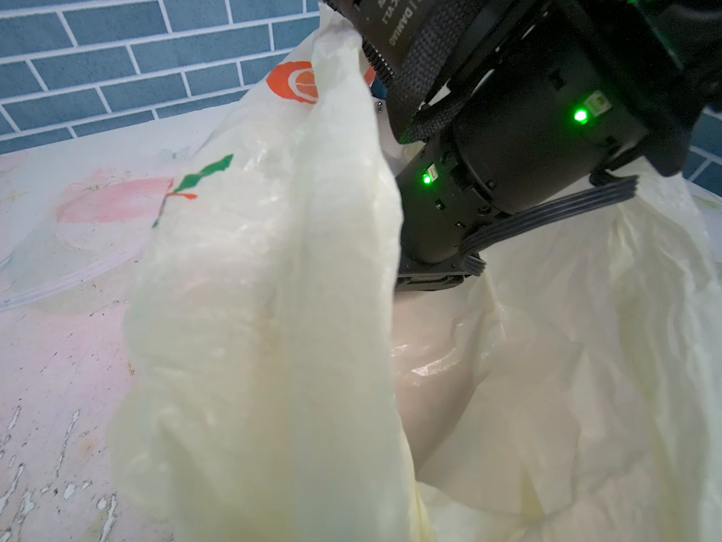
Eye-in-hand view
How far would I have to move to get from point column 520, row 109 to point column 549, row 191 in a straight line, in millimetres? about 31mm
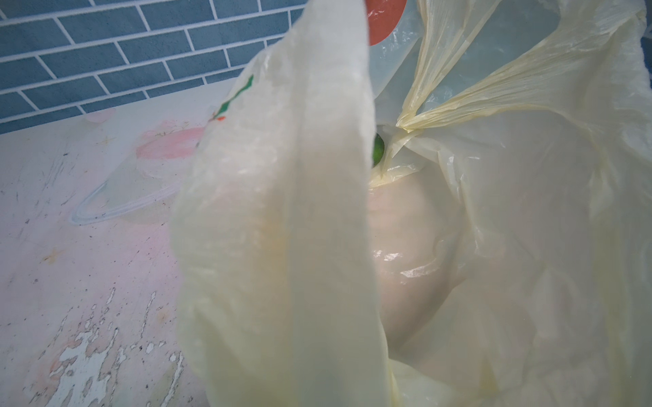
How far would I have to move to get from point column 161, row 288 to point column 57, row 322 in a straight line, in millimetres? about 99mm
